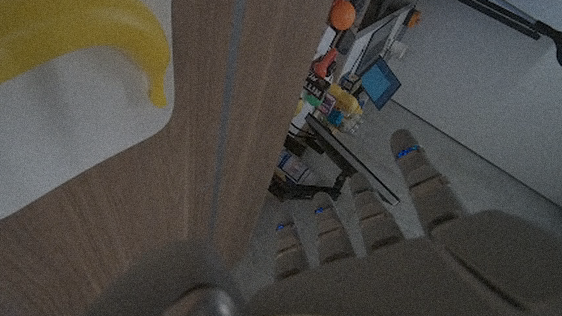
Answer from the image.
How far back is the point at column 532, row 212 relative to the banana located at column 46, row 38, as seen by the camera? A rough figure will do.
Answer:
I'd say 73 inches.
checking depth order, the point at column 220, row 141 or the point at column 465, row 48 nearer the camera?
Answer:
The point at column 220, row 141 is closer to the camera.
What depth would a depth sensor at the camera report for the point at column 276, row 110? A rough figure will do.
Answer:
It's about 24 inches away.
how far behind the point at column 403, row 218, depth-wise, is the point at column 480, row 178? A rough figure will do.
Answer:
Roughly 19 inches.
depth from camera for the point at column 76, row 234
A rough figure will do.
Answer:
Close to 13 inches.
